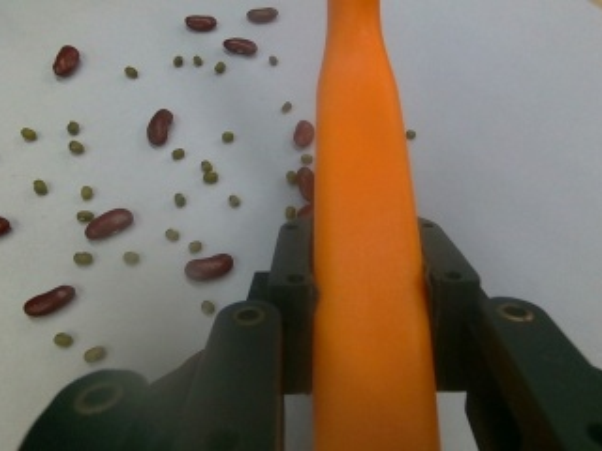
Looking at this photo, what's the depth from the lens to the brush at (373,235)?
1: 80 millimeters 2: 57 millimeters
1
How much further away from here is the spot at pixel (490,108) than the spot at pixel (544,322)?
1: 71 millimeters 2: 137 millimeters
2
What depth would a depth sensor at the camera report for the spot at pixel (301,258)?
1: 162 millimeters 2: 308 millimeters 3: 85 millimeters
3
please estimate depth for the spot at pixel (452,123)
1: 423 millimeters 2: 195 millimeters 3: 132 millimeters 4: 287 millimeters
2
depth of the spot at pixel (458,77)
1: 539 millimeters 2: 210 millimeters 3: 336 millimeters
2
